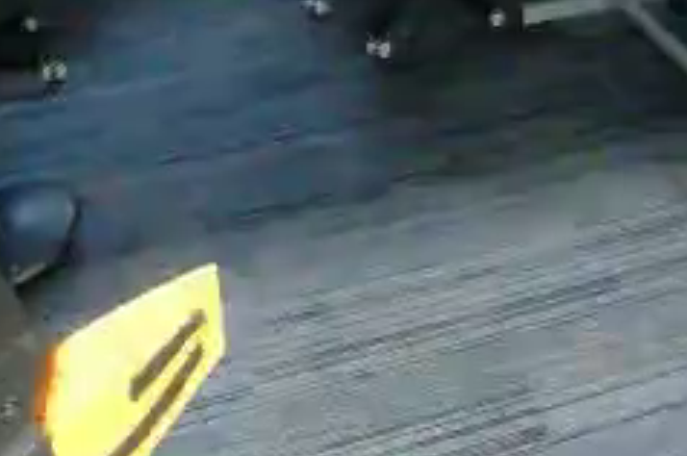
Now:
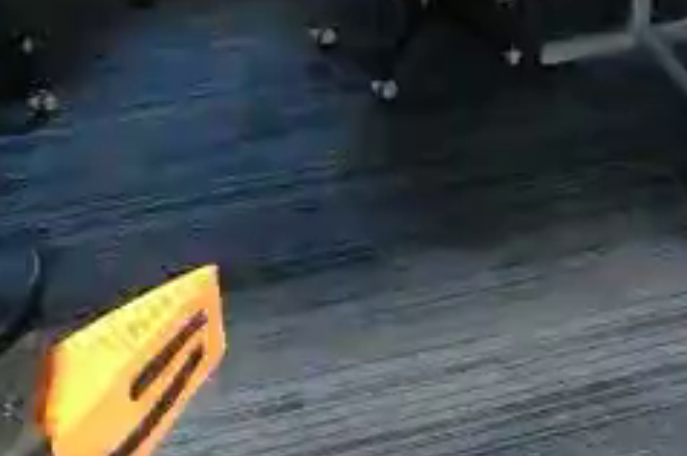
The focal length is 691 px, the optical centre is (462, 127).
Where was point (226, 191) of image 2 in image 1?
[239, 142]
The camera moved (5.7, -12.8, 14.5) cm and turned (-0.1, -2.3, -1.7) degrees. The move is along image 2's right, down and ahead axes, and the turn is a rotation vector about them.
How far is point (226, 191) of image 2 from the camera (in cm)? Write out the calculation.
Same point in image 1: (239, 142)
Lens distortion: small
Corrected for the turn = (239, 142) rotated by (0.1, 2.3, 1.7) degrees = (269, 134)
Parallax in y = 134 - 191 = -57 px
Pixels from centre = 134 - 127 = 7 px
Depth = (focal length × move down - pixels from centre × move ahead) / parallax = (691 × (-12.8) - 7 × 14.5) / (-57) = (-8844.8 - 101.5) / (-57) = -8946.3 / (-57) = 157.0 cm
